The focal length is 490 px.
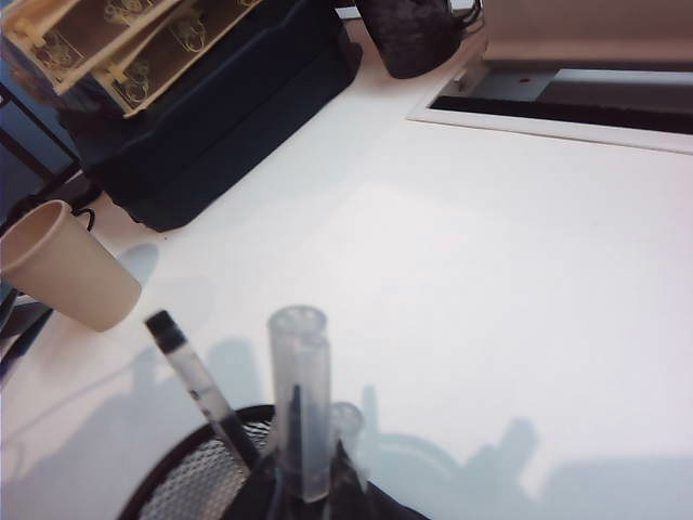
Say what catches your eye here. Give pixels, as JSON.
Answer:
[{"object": "clear cap", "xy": [300, 401]}]

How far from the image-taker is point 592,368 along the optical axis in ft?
0.701

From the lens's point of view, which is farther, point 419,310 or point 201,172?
point 201,172

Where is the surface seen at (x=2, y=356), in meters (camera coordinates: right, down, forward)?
(-0.306, 0.086, 0.432)

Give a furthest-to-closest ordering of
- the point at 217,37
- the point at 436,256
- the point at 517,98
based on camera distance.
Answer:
the point at 217,37, the point at 517,98, the point at 436,256

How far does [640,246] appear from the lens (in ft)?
0.791

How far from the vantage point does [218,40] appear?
0.475 m

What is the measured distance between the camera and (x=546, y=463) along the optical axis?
0.650ft

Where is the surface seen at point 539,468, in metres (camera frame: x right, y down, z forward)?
(0.075, 0.084, 0.198)

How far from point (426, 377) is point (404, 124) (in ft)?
0.769

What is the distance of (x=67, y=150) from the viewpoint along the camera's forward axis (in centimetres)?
242.2

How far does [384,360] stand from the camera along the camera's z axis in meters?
0.265

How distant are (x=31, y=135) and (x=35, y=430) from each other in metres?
2.500

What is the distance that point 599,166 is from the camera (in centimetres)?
28.5

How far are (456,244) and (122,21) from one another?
34.2 centimetres

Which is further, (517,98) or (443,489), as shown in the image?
(517,98)

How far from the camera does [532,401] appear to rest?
0.710ft

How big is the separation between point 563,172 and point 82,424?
14.16 inches
